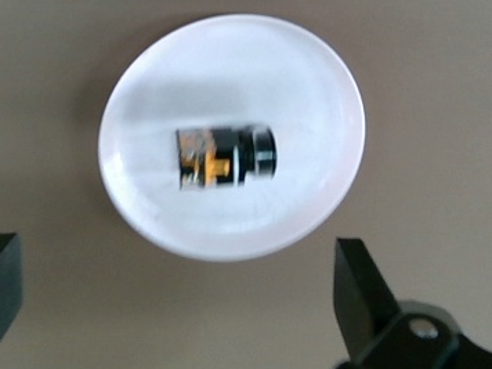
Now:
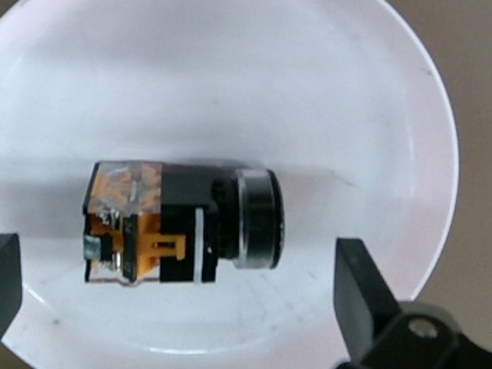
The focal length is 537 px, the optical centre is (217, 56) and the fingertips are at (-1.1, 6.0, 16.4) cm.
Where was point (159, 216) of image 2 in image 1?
[215, 154]
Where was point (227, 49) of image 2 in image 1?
[242, 65]
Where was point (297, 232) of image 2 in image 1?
[284, 159]
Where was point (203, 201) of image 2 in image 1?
[236, 144]
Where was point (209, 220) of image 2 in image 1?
[240, 152]
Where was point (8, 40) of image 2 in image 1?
[136, 69]
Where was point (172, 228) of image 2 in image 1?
[222, 158]
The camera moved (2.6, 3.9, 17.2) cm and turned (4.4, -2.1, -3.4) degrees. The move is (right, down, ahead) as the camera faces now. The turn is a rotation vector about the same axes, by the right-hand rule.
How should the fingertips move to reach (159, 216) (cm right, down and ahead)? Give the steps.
Match in image 1: (215, 154)
Lens distortion: small
Corrected for the turn = (215, 154) rotated by (-4.4, 2.1, 3.4) degrees = (228, 198)
Shift in x = 228 - 159 = 69 px
Pixels from centre = 228 - 217 = 11 px
Depth = (focal length * move right - pixels from centre * move ahead) / shift = (537 * 2.6 - 11 * 17.2) / 69 = (1396.2 - 189.2) / 69 = 1207 / 69 = 17.5 cm
Right of the camera = (x - centre x) * depth / focal length = (159 - 217) * 17.5 / 537 = -1.9 cm
Down from the camera = (y - centre y) * depth / focal length = (216 - 56) * 17.5 / 537 = 5.2 cm
Offset = (right, down, depth) - fingertips = (-1.9, 5.2, 17.5) - (-1.1, 6.0, 16.4) = (-0.8, -0.8, 1.1) cm
Would the fingertips close on that exact spot? maybe
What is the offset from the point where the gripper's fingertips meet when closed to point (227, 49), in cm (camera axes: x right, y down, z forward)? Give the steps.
Match in image 1: (242, 65)
Lens distortion: small
Corrected for the turn = (242, 65) rotated by (-4.4, 2.1, 3.4) degrees = (260, 109)
Shift in y = 109 - 49 = 60 px
Pixels from centre = 109 - 56 = 53 px
Depth = (focal length * move down - pixels from centre * move ahead) / shift = (537 * 3.9 - 53 * 17.2) / 60 = (2094.3 - 911.6) / 60 = 1182.7 / 60 = 19.7 cm
Right of the camera = (x - centre x) * depth / focal length = (227 - 217) * 19.7 / 537 = 0.4 cm
Down from the camera = (y - centre y) * depth / focal length = (49 - 56) * 19.7 / 537 = -0.3 cm
Offset = (right, down, depth) - fingertips = (0.4, -0.3, 19.7) - (-1.1, 6.0, 16.4) = (1.5, -6.3, 3.3) cm
Would the fingertips close on that exact spot? no
